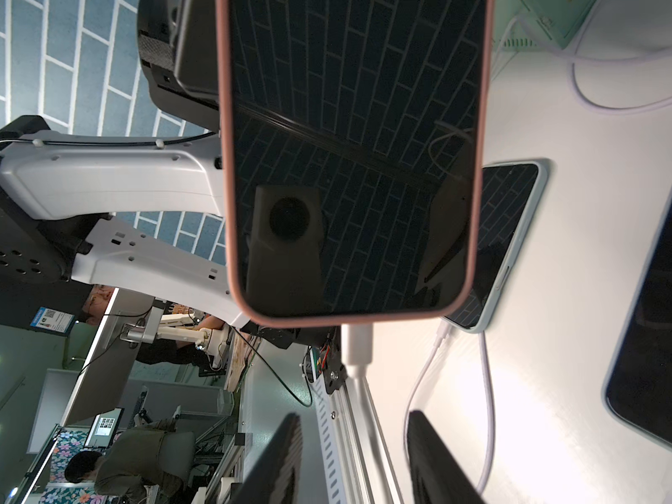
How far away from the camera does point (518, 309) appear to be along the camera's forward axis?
0.728ft

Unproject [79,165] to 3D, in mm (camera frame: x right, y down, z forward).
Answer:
(-209, -65, 238)

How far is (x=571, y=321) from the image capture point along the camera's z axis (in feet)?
0.618

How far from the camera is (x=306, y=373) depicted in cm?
50.1

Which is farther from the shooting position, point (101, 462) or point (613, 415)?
point (101, 462)

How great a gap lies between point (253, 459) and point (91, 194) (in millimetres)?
577

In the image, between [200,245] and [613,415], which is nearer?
[613,415]

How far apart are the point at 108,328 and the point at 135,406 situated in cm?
184.7

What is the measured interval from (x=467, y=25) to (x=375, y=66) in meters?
0.026

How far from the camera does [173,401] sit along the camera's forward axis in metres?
2.232

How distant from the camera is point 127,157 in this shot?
0.239 m

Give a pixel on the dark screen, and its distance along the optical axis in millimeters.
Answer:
(351, 152), 79 millimeters

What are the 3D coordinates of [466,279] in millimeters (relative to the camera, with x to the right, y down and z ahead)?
(39, 8, 82)

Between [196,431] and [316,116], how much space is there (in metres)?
2.579

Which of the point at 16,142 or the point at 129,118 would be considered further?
the point at 129,118

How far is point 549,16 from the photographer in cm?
24.1

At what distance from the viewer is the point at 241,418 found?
0.755 m

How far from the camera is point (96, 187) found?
25.2 centimetres
